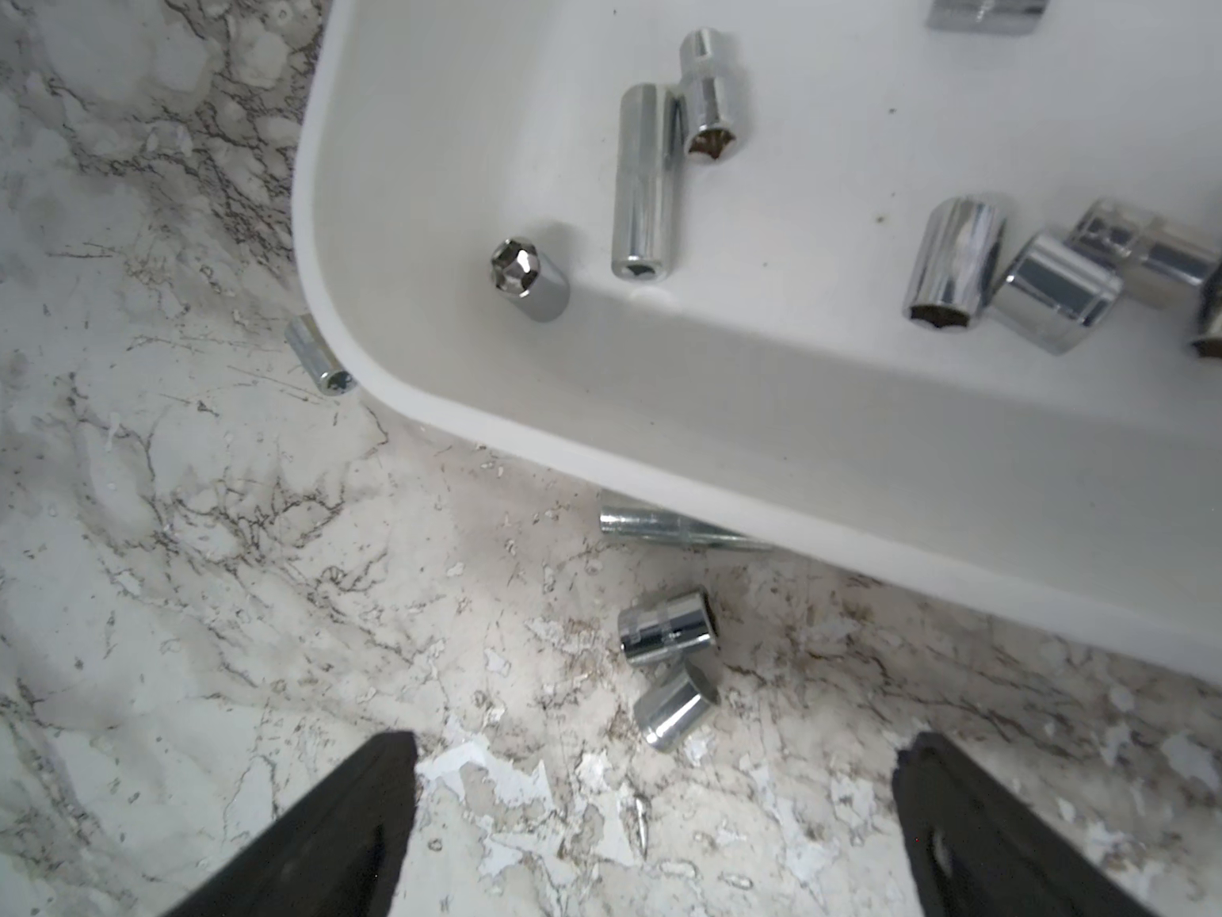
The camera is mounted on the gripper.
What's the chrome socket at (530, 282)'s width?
1.6 centimetres

